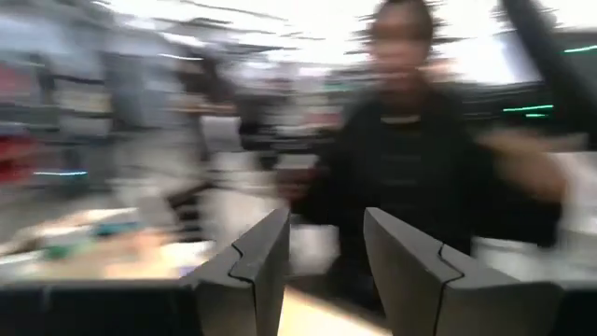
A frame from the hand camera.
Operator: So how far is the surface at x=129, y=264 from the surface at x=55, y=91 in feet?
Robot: 11.7
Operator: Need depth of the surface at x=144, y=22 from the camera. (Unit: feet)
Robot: 10.4
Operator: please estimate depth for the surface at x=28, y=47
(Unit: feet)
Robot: 9.9
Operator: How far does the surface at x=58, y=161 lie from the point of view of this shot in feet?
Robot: 10.2
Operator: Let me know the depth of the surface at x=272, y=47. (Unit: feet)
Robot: 9.2
